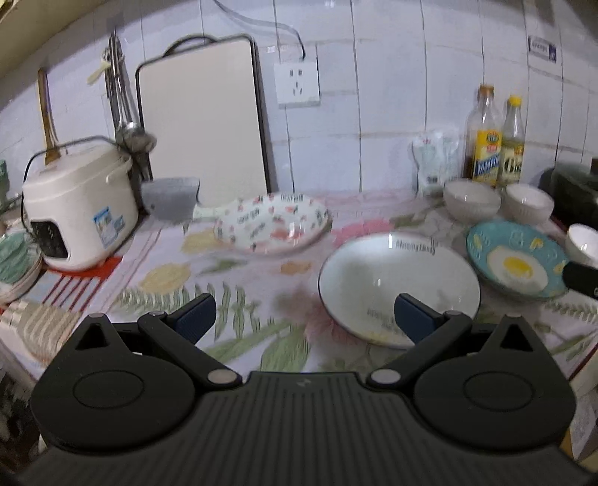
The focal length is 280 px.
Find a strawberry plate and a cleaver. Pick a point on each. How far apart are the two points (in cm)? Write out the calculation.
Strawberry plate: pixel (273, 222), depth ≈ 53.0 cm
Cleaver: pixel (169, 197), depth ≈ 57.7 cm
Difference in the image plane ≈ 24.8 cm
Depth difference = 57.7 − 53.0 = 4.7 cm
Total distance = √(difference in the image plane² + depth difference²) = √(24.8² + 4.7²) = 25.2 cm
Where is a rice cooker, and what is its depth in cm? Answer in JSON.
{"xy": [79, 209], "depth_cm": 39.1}
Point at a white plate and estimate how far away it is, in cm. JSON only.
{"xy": [374, 276], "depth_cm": 37.0}
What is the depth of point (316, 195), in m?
0.626
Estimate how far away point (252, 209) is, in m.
0.556
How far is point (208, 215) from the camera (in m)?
0.570
